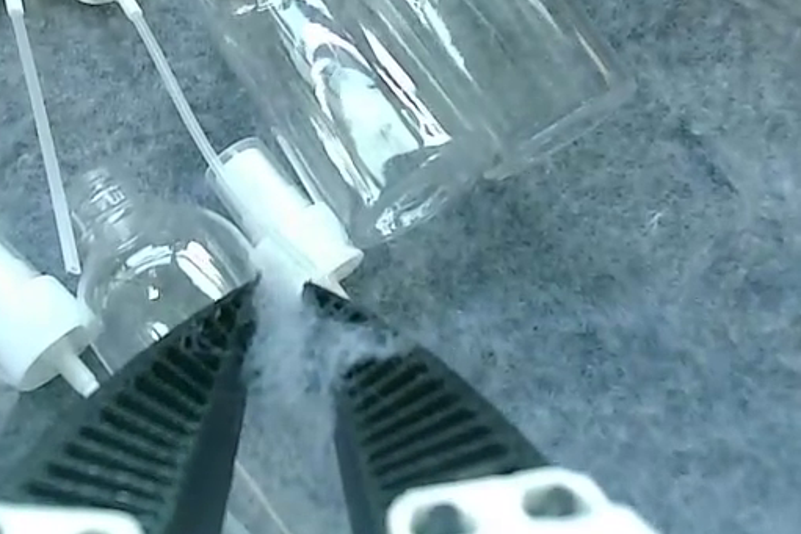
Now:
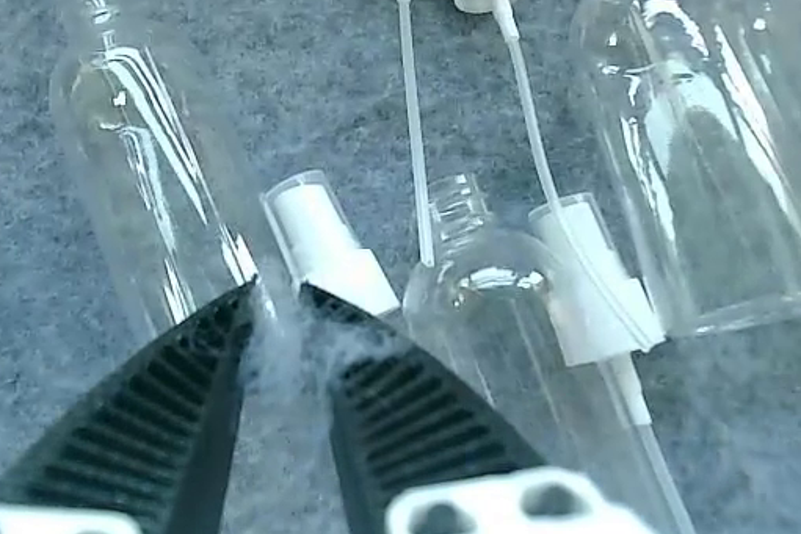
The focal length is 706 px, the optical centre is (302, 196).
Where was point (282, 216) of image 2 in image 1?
out of view
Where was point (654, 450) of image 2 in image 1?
hidden
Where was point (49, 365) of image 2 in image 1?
out of view
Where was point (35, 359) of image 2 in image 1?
out of view
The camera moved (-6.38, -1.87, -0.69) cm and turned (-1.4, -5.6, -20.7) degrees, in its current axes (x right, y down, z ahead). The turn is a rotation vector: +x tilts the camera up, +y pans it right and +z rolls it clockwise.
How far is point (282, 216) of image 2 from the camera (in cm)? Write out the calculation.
Match in image 1: out of view, so can't triangulate
Depth by eye ≈ 18.4 cm
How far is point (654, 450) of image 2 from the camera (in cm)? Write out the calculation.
Match in image 1: hidden, so can't triangulate
Depth by eye ≈ 18.0 cm
